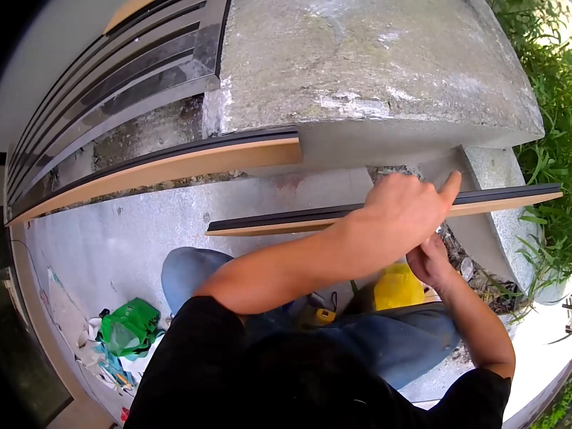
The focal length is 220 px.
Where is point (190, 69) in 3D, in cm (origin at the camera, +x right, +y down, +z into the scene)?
(-16.6, -23.8, 28.6)

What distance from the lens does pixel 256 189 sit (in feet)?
2.399

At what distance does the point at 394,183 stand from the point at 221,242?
0.699m

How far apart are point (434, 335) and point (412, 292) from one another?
0.280m

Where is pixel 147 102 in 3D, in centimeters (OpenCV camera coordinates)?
(-30.1, -23.4, 35.5)

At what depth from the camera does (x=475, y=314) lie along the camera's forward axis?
0.820ft

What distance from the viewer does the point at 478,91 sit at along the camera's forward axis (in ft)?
0.711

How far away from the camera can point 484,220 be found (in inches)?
35.14

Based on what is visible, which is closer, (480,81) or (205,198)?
(480,81)

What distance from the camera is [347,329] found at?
46.2 centimetres

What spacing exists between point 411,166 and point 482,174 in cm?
35.9

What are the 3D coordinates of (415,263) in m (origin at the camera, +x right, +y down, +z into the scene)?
(0.248, 0.095, 0.368)

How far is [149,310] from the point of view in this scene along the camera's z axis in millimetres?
829

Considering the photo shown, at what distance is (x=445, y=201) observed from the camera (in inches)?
7.66

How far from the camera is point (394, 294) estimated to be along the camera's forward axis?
2.049 feet

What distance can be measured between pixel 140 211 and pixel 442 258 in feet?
3.463

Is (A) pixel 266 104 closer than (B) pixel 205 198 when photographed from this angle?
Yes

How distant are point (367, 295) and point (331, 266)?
0.588 meters

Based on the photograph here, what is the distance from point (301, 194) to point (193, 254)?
0.432 m

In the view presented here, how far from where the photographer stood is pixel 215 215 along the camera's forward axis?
77.1cm
